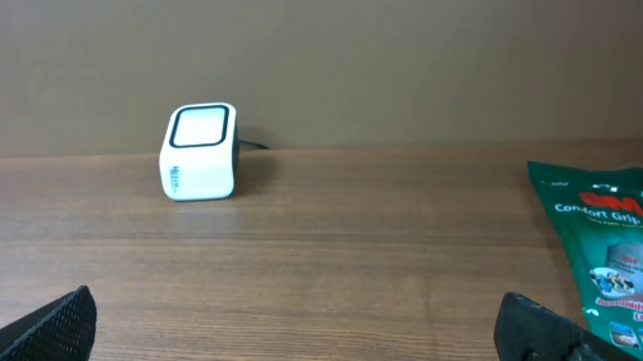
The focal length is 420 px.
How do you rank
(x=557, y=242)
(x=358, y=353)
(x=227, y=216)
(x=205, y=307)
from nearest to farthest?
(x=358, y=353), (x=205, y=307), (x=557, y=242), (x=227, y=216)

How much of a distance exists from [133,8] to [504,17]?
494 millimetres

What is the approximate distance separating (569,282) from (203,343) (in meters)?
0.307

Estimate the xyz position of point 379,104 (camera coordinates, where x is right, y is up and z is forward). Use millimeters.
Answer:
(83, 110, 601)

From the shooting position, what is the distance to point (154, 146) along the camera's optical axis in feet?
2.123

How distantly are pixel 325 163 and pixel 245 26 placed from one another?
0.219 m

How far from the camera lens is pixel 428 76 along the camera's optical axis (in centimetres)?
57.9

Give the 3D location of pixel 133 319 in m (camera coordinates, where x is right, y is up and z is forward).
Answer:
(-0.158, -0.117, 0.346)

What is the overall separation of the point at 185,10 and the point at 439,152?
406mm

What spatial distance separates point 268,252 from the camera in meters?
0.418

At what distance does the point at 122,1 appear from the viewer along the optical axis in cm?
54.0

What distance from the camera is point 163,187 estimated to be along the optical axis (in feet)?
1.798

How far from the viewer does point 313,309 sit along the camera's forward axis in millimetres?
351

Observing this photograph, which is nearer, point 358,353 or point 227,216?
point 358,353

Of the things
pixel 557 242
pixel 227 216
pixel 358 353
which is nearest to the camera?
pixel 358 353

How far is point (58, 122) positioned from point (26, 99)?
57 mm

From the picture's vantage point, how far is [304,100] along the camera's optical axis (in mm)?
603

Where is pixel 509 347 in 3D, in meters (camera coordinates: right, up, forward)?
(0.040, -0.036, 0.094)

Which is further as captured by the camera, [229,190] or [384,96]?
[384,96]

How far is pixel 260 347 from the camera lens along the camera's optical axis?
0.318m

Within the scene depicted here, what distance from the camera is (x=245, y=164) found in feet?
1.952

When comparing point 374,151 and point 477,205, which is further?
point 374,151

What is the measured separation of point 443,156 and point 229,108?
30.4 cm
